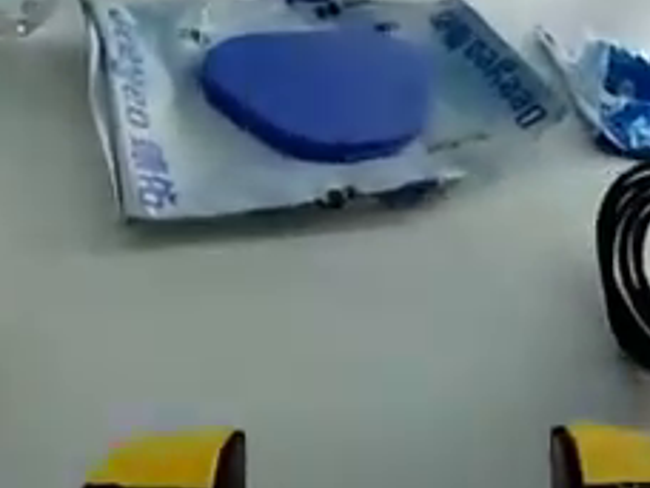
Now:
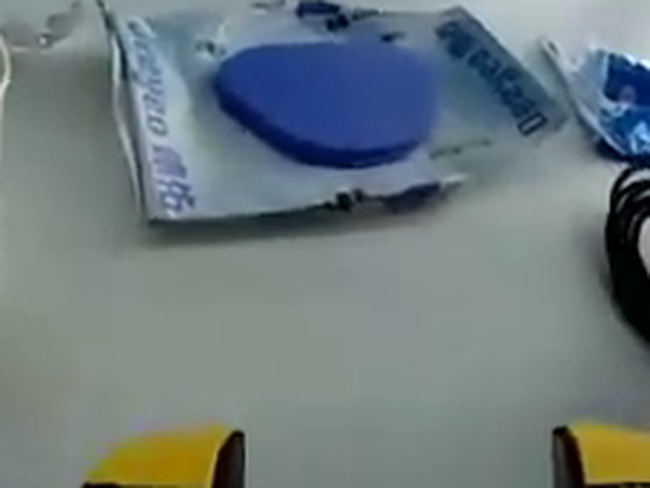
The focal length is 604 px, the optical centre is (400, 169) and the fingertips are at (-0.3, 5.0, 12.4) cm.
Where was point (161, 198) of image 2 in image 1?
[140, 195]
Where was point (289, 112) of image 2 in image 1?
[278, 104]
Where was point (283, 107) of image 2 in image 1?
[272, 98]
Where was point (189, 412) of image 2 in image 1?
[179, 416]
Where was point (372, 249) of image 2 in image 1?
[363, 248]
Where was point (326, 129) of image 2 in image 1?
[317, 123]
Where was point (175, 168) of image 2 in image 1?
[156, 163]
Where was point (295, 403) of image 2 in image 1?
[285, 407]
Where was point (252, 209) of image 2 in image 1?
[238, 207]
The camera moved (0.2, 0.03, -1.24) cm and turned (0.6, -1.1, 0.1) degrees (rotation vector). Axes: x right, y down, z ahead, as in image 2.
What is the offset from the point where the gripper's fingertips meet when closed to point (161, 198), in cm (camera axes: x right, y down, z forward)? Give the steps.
Same point in image 1: (140, 195)
Lens distortion: too large to triangulate
Depth ≈ 19.6 cm
Right of the camera ≈ -8.3 cm
Down from the camera ≈ 1.0 cm
From the fingertips = (right, down, depth) − fingertips = (-8.3, 1.0, 19.6) − (-0.3, 5.0, 12.4) = (-8.0, -4.0, 7.2) cm
Between the fingers? no
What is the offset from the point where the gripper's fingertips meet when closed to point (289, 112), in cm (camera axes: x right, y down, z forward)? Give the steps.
Same point in image 1: (278, 104)
Lens distortion: small
Corrected for the turn = (278, 104) rotated by (-0.6, 1.1, -0.1) degrees = (290, 111)
Disparity in x = 290 − 289 = 1 px, too small to triangulate
Depth ≈ 24.5 cm
Right of the camera = (x − centre x) × depth ÷ focal length = (289 − 400) × 24.5 ÷ 604 = -4.5 cm
Down from the camera = (y − centre y) × depth ÷ focal length = (112 − 169) × 24.5 ÷ 604 = -2.3 cm
From the fingertips = (right, down, depth) − fingertips = (-4.5, -2.3, 24.5) − (-0.3, 5.0, 12.4) = (-4.2, -7.3, 12.1) cm
Between the fingers? no
